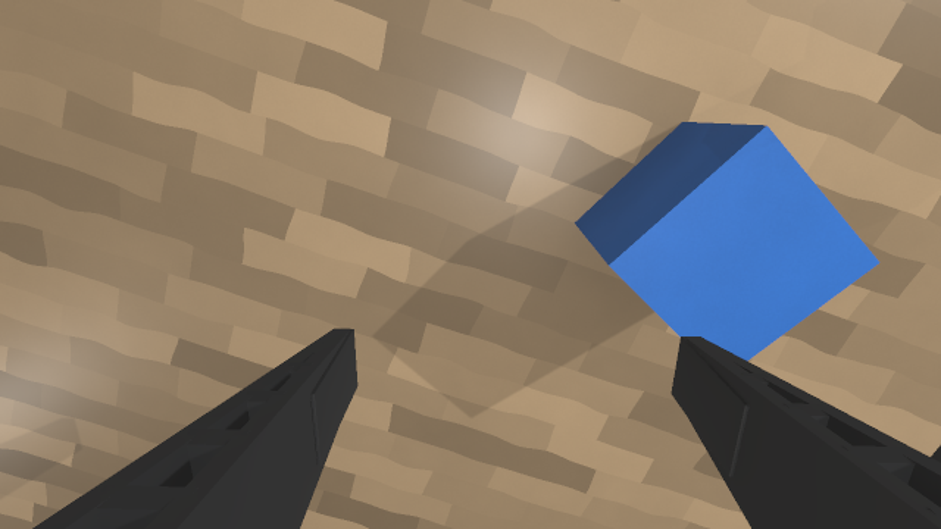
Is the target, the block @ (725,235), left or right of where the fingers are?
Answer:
Should be right.
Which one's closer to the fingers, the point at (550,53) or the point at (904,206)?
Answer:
The point at (550,53) is the closer one.
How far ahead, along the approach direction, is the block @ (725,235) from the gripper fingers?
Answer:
36 mm more.
